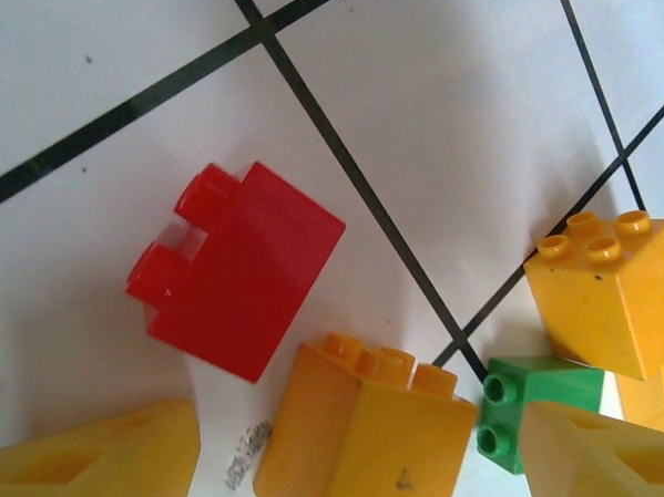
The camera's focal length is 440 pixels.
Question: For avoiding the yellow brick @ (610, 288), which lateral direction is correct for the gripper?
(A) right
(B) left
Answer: B

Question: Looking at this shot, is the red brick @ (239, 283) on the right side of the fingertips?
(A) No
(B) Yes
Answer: A

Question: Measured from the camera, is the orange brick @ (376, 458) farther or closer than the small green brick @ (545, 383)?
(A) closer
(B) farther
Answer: A

